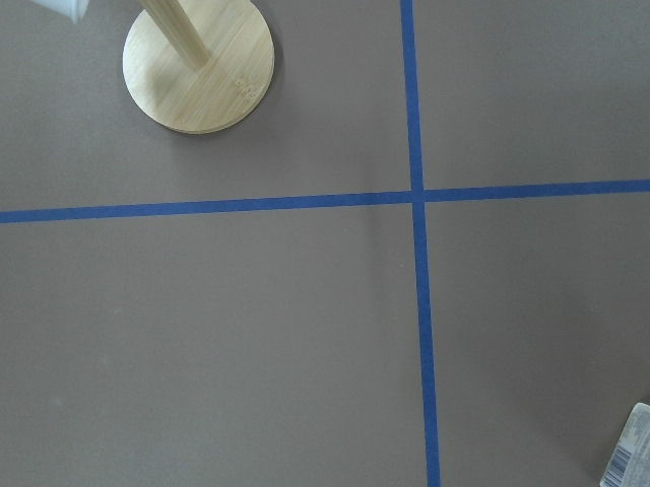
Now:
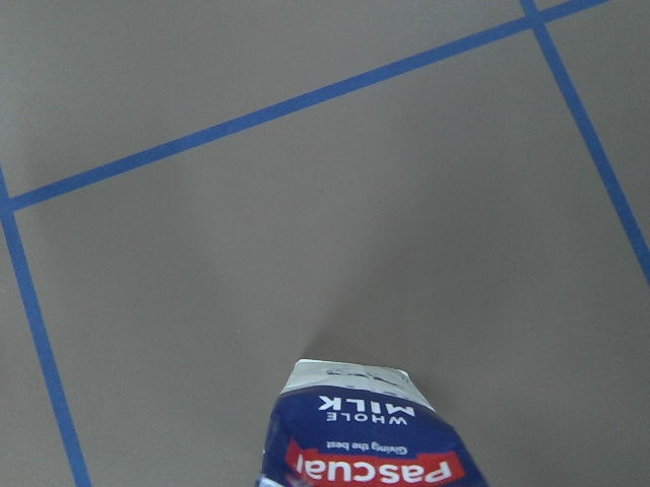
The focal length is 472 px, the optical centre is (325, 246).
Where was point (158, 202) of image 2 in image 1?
[551, 232]
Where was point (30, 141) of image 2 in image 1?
[453, 146]
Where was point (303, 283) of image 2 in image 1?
out of view
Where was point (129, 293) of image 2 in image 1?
[506, 301]
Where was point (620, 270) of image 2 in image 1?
out of view
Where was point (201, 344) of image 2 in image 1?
[557, 362]
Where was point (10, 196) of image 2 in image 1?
[425, 188]
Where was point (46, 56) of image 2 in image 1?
[482, 75]
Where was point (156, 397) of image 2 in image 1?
[508, 393]
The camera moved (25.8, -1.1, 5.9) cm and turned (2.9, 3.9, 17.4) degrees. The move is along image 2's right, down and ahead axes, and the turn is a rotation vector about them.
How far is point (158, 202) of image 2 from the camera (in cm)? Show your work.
In image 1: (551, 232)
Lens distortion: small
Corrected for the turn = (551, 232) rotated by (-2.9, -3.9, -17.4) degrees = (502, 196)
Shift in x = 502 - 158 = 344 px
Pixels from centre = 502 - 325 = 177 px
Depth = (focal length * move right - pixels from centre * move ahead) / shift = (472 * 25.8 - 177 * 5.9) / 344 = (12177.6 - 1044.3) / 344 = 11133.3 / 344 = 32.4 cm
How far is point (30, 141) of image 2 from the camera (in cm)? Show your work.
In image 1: (453, 146)
Lens distortion: small
Corrected for the turn = (453, 146) rotated by (-2.9, -3.9, -17.4) degrees = (387, 144)
Shift in x = 387 - 30 = 357 px
Pixels from centre = 387 - 325 = 62 px
Depth = (focal length * move right - pixels from centre * move ahead) / shift = (472 * 25.8 - 62 * 5.9) / 357 = (12177.6 - 365.8) / 357 = 11811.8 / 357 = 33.1 cm
